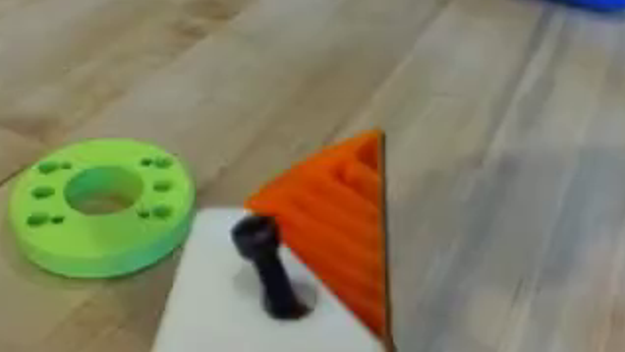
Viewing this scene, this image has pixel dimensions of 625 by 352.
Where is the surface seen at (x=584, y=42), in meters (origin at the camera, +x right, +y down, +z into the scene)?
(0.232, -0.113, 0.584)

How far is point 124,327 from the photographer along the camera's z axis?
34.2 cm

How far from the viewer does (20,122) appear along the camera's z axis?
447mm

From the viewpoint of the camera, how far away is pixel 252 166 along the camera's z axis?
433mm

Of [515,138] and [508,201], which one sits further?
[515,138]

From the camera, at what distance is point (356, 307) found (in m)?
0.163

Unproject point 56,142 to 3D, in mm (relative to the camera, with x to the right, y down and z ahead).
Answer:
(-149, -20, 435)

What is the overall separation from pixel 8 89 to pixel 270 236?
36.9 cm

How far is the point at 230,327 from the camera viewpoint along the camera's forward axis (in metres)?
0.155

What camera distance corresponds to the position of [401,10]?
1.965 feet

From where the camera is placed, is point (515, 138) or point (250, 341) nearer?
point (250, 341)

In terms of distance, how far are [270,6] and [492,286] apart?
1.034ft

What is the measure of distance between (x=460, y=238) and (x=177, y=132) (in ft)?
0.607

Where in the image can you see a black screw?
(266, 266)

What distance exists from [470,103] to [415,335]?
211 mm

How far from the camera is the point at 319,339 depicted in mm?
150

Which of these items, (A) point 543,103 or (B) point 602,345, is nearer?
(B) point 602,345

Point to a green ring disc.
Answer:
[103, 203]

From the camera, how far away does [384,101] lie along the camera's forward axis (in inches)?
19.46
